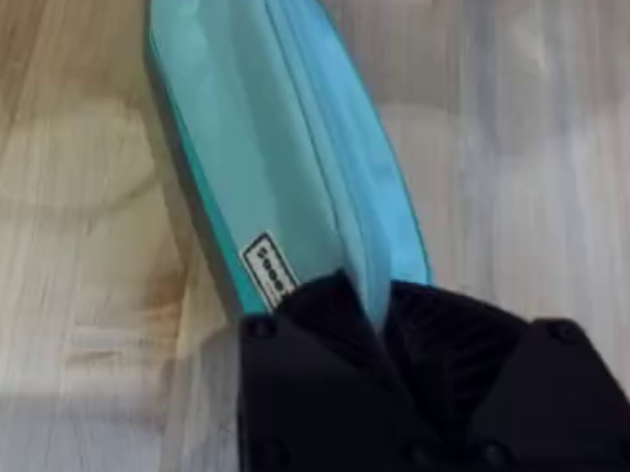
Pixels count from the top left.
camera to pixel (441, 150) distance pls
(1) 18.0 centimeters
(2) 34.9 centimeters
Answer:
(2)
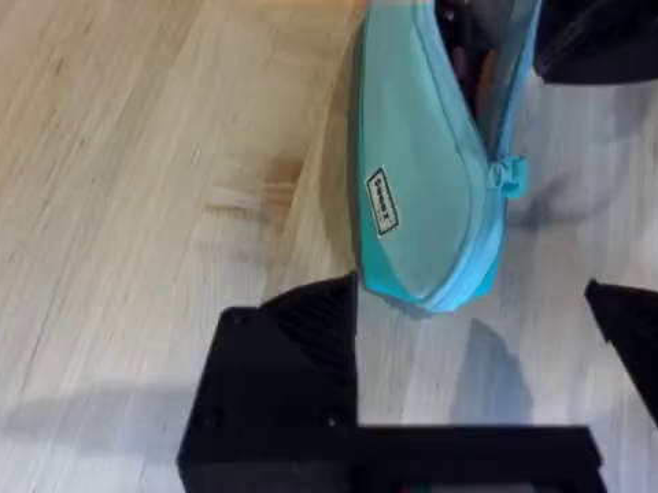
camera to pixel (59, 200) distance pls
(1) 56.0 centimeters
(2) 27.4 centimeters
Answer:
(2)
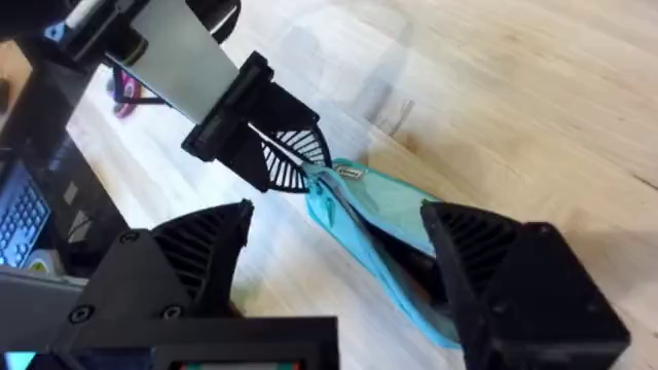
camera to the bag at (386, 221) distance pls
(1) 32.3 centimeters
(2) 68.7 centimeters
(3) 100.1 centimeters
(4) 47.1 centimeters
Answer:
(1)
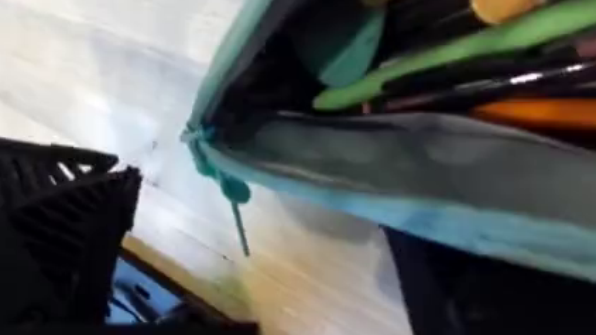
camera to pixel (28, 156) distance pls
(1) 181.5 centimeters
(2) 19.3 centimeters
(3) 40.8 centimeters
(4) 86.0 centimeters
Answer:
(2)
